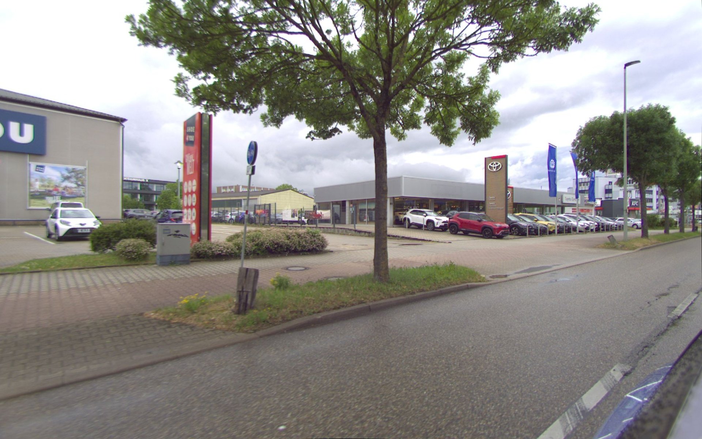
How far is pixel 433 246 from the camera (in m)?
16.6

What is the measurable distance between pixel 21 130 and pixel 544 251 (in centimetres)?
3974

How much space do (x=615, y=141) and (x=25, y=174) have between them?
45.3 meters

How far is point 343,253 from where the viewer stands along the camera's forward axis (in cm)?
1320

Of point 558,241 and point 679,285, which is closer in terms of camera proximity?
point 679,285

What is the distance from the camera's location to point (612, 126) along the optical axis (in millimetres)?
23250

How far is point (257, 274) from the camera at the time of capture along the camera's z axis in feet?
28.7

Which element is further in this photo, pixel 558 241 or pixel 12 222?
pixel 12 222

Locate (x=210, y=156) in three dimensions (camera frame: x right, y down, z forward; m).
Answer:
(-4.26, -1.77, 11.39)

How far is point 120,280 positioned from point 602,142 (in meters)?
27.4

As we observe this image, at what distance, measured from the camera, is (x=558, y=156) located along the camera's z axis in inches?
1158

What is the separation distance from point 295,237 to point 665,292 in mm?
9966

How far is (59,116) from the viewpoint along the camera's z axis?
3269 cm

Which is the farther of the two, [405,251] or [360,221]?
[360,221]

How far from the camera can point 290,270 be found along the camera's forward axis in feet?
30.6

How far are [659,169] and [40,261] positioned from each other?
37484 millimetres

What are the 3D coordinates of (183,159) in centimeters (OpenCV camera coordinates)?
(-548, -182, 1224)

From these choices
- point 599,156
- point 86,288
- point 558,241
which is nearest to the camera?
point 86,288

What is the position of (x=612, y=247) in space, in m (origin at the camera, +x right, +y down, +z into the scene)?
(13.28, 1.57, 18.11)

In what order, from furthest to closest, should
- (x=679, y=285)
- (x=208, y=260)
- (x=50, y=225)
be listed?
(x=50, y=225)
(x=208, y=260)
(x=679, y=285)

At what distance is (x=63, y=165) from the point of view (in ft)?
108

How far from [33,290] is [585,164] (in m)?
29.0

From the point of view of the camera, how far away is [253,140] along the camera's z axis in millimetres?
9247
